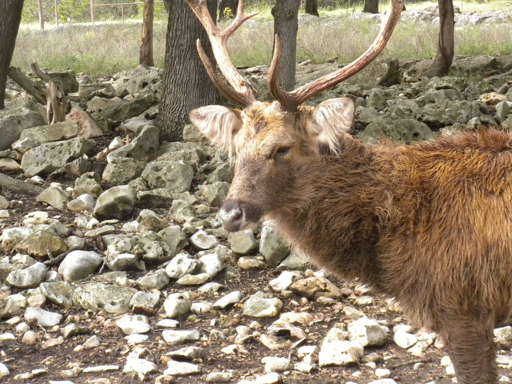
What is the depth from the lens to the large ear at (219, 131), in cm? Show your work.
Edges: (190, 121), (242, 121)
Actual size across the line of sight ~ 16.1 cm
Apparent size = 242 - 190 = 52 px
Focal length ~ 1750 px
Distance from the camera = focal length * actual size / apparent size = 1750 * 16.1 / 52 = 541.8 cm
